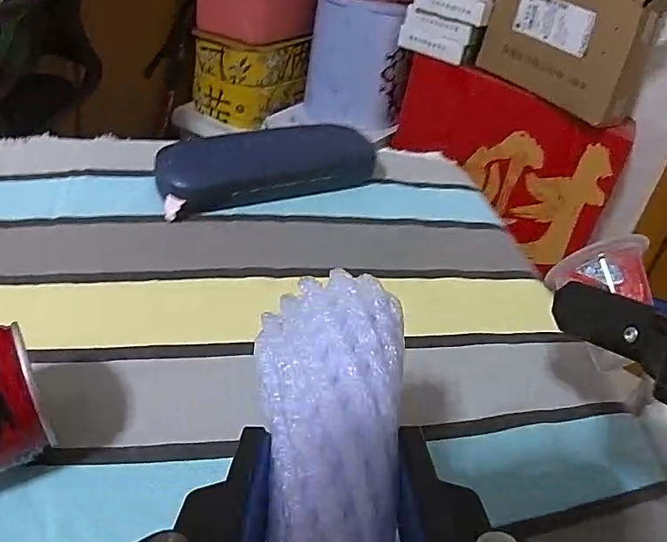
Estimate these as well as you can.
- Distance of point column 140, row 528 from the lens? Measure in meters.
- It's roughly 0.159 m from the lens.
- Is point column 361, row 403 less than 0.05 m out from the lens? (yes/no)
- no
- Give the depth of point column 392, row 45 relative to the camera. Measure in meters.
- That's 0.881 m.
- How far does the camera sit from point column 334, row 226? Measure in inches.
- Point column 334, row 226 sits about 12.6 in away.
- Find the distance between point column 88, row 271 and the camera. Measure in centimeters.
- It's 25.3 cm away.
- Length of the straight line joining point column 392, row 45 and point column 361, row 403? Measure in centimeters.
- About 88.6 cm apart.
